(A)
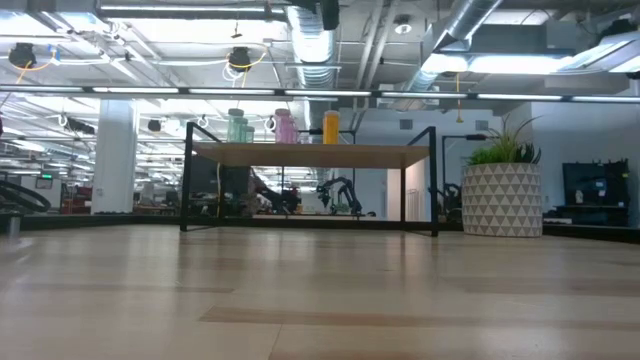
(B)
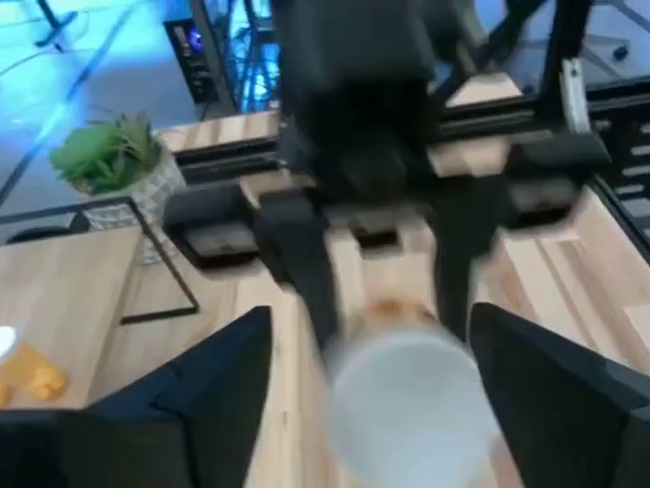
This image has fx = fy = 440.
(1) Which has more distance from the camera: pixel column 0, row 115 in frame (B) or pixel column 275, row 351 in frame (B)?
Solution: Pixel column 0, row 115 in frame (B).
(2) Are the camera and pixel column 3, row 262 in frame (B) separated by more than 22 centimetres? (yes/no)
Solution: Yes.
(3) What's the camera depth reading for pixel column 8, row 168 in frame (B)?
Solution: 232.5 centimetres.
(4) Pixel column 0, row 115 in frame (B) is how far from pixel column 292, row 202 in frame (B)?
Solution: 337.8 centimetres.
